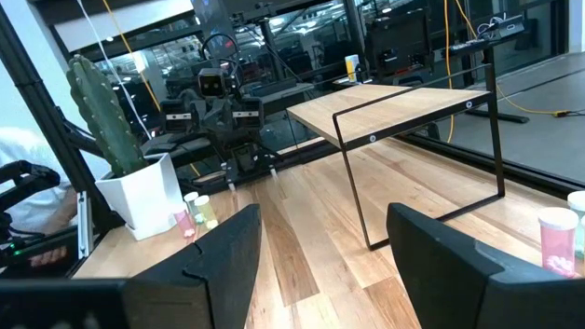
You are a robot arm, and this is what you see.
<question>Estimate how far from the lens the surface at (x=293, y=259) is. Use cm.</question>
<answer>The range from the camera to the surface at (x=293, y=259) is 40.7 cm.</answer>
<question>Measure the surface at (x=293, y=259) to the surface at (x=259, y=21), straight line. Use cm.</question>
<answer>The actual distance between the surface at (x=293, y=259) and the surface at (x=259, y=21) is close to 121.1 cm.</answer>
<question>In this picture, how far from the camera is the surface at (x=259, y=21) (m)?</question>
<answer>The distance between the lens and the surface at (x=259, y=21) is 1.337 m.</answer>
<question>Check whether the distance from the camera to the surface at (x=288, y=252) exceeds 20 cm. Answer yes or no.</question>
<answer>yes</answer>
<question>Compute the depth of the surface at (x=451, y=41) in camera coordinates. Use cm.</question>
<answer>Measured from the camera, the surface at (x=451, y=41) is 264.6 cm away.</answer>
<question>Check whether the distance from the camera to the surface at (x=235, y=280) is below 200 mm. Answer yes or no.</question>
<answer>yes</answer>
